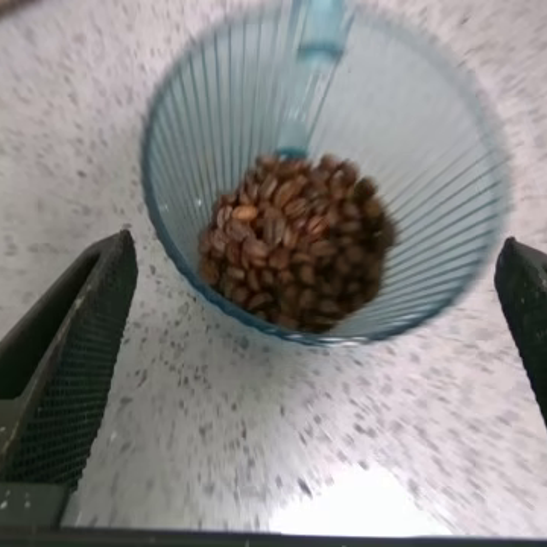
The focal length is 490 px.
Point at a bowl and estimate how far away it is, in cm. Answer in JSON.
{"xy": [394, 113], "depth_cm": 14.0}
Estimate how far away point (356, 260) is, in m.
0.167
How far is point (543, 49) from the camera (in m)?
0.256
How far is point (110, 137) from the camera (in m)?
0.220
